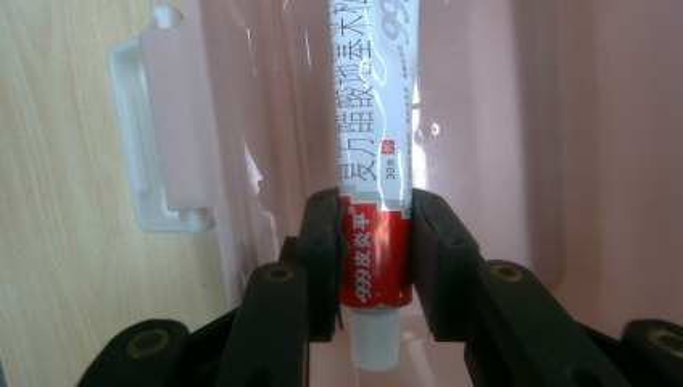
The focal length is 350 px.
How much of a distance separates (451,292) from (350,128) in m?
0.045

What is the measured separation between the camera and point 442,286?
73 millimetres

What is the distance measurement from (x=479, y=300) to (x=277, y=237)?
0.480 feet

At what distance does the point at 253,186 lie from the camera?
19.4 cm

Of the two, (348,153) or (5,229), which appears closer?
(348,153)

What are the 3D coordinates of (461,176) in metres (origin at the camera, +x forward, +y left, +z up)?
(0.195, -0.067, 0.009)

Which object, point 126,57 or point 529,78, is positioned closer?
point 126,57

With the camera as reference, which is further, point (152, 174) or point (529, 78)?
point (529, 78)

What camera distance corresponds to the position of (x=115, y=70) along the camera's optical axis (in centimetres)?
8.5

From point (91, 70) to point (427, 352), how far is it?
246mm

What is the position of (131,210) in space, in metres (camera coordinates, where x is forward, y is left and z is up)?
(0.194, 0.117, -0.009)

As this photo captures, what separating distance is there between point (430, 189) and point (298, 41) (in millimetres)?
107

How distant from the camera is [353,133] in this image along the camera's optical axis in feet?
0.284

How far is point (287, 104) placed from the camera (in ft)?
0.619

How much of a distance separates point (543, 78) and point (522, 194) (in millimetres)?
63

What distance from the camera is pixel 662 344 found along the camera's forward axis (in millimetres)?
54

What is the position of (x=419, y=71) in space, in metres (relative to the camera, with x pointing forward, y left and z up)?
(0.184, -0.041, 0.064)

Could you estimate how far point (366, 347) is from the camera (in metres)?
0.096

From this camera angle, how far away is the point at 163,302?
0.202m

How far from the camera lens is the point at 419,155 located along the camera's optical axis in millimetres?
193

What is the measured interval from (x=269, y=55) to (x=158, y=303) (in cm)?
15.4
